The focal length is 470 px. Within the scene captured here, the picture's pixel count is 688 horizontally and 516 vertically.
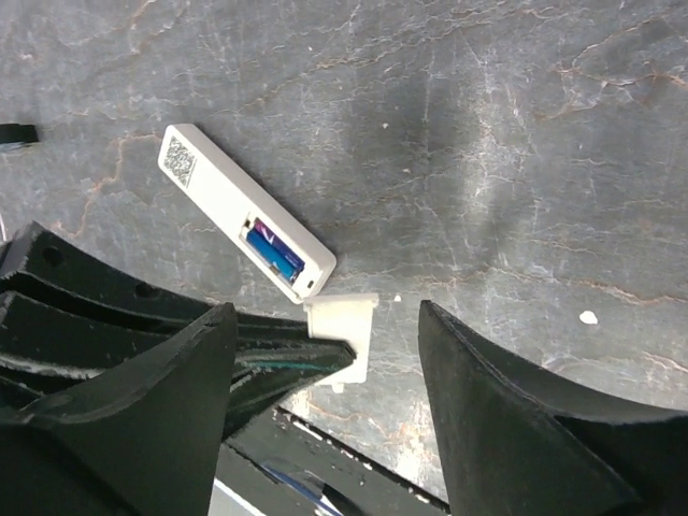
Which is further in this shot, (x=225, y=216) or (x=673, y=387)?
(x=225, y=216)

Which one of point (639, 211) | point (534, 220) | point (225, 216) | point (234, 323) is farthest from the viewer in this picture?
point (225, 216)

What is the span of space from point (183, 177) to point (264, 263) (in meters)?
0.085

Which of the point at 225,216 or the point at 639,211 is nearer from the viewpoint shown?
the point at 639,211

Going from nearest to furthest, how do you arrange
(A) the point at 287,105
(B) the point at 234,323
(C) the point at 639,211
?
(B) the point at 234,323
(C) the point at 639,211
(A) the point at 287,105

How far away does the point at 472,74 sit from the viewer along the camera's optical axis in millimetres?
215

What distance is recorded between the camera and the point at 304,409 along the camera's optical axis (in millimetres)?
341

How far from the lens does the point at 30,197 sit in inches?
19.56

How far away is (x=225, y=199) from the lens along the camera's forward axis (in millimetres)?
298

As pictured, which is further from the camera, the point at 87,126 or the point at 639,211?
the point at 87,126

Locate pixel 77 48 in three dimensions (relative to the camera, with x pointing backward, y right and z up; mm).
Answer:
(-378, -222, 174)

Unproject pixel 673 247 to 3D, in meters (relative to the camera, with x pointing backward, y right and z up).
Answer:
(-0.192, 0.134, 0.004)

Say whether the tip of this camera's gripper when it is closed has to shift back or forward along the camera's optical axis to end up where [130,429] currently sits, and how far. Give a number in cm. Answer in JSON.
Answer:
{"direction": "back", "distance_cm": 7.9}

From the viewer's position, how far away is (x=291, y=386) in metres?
0.188

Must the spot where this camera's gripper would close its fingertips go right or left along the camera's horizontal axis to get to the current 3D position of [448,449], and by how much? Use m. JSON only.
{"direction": "right", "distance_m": 0.031}

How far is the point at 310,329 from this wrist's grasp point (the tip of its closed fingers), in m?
0.034

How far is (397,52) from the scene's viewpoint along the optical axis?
23.2 cm

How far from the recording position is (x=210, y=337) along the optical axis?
0.115m

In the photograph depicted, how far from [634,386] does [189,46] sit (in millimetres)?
323

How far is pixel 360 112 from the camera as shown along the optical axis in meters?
0.252

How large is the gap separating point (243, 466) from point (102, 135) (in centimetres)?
31.0

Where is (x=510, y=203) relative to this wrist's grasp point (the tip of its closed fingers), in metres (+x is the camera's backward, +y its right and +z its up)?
(-0.072, 0.084, 0.043)

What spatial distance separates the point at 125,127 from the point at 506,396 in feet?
1.244

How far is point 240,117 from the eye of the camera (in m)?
0.300

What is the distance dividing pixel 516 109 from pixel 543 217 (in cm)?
5.1

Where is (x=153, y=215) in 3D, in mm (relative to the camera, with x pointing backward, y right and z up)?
(-381, -159, 35)

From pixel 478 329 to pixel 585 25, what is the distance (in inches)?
5.78
